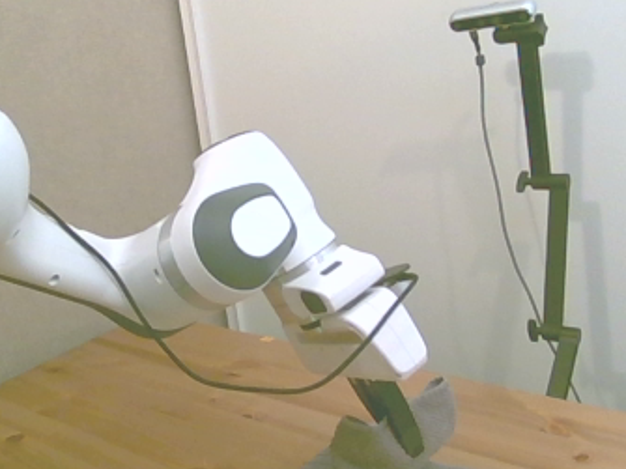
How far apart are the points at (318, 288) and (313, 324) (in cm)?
6.2
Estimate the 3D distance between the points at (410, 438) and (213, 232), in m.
0.297
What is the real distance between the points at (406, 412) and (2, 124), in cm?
45.2
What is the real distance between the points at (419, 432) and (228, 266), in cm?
27.9
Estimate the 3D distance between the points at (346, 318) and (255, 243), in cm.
10.4
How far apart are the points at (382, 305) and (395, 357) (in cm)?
4.5
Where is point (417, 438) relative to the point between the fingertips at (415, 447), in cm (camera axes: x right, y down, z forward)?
0.0, -1.1, -0.8
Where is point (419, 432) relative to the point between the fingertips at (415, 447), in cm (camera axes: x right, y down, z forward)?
0.2, -1.6, -0.7
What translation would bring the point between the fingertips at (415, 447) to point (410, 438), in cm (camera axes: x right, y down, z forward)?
-0.8, -1.2, -1.2
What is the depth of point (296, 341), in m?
0.779
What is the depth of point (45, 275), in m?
0.602
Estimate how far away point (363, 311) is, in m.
0.622
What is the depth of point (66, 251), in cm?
61.8
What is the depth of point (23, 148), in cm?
50.0
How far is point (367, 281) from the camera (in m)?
0.629
